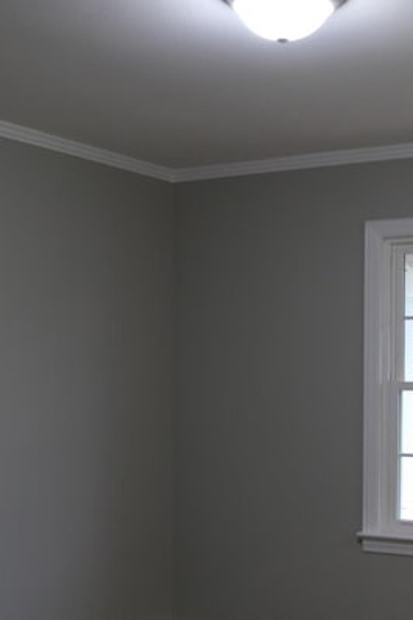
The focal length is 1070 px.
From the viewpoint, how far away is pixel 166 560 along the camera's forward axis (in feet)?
17.6

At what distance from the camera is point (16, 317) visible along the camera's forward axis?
4.58 m

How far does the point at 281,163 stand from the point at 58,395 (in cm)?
152

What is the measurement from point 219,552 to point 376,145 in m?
2.10

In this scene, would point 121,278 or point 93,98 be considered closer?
point 93,98

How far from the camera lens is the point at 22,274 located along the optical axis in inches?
182

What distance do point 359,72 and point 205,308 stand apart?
78.0 inches

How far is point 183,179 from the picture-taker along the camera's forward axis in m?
5.46

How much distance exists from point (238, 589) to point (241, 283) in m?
1.50

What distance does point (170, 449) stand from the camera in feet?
17.8

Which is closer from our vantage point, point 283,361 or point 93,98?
point 93,98

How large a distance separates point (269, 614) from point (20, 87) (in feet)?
8.85

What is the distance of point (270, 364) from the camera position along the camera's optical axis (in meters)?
5.14

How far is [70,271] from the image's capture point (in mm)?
4863

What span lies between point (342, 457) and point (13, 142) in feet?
6.61

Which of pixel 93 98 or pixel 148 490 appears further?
pixel 148 490

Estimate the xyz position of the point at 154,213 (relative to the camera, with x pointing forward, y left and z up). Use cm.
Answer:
(538, 25, 47)

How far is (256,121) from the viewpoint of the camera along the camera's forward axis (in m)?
4.37

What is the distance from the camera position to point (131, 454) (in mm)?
5165

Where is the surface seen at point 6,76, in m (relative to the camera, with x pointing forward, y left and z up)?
(3.79, 0.68, 0.80)

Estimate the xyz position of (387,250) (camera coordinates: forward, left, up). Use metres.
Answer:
(4.87, -0.83, 0.27)
